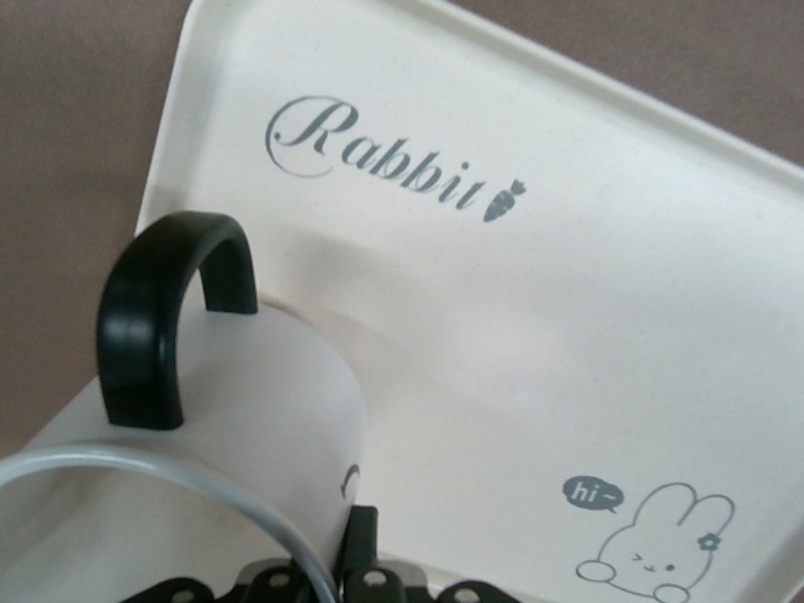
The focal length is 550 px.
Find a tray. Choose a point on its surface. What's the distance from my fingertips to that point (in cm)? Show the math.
Where the fingertips would meet: pixel (340, 557), depth ≈ 16.4 cm
Tray: pixel (565, 281), depth ≈ 19.7 cm
Forward = object depth - fingertip depth = 19.7 - 16.4 = 3.3 cm
Right of the fingertips ≈ 7.8 cm
Down from the fingertips ≈ -8.6 cm
Total distance = sqrt(forward^2 + right^2 + down^2) = sqrt(3.3^2 + 7.8^2 + (-8.6)^2) = 12.1 cm
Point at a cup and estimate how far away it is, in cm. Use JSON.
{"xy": [201, 462], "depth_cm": 10.6}
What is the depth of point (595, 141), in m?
0.179
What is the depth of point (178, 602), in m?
0.110
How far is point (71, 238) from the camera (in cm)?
19.5
